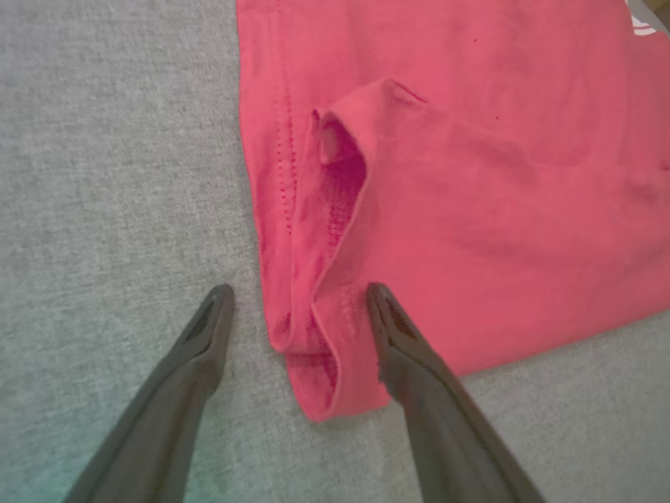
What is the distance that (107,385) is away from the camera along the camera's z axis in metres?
0.078

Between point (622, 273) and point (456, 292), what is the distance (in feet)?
0.331

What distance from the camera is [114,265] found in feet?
0.281

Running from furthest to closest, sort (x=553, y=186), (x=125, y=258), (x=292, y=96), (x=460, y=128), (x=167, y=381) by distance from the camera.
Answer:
(x=553, y=186) > (x=460, y=128) > (x=292, y=96) > (x=125, y=258) > (x=167, y=381)

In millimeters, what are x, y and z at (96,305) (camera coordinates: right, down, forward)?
(-62, 14, 81)

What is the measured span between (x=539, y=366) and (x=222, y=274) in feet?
0.460

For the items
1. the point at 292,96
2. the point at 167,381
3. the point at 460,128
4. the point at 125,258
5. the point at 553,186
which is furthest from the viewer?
the point at 553,186

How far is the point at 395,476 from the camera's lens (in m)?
0.109

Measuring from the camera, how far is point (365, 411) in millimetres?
104

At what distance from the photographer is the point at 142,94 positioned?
10.2 cm

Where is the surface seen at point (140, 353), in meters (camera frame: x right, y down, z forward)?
(-0.051, 0.027, 0.083)

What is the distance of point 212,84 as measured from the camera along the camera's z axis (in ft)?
0.372

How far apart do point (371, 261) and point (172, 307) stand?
6.4cm

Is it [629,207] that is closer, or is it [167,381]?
[167,381]

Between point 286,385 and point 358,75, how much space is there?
0.114 metres

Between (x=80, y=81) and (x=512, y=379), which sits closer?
(x=80, y=81)

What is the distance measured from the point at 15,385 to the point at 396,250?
11.5 cm

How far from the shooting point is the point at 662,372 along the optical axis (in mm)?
204

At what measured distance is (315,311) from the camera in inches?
3.74

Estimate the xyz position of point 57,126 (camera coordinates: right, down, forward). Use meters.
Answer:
(-0.078, -0.036, 0.088)

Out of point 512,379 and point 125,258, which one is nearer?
point 125,258

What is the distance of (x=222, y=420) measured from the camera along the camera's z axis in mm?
89

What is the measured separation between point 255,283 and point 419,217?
0.213 ft
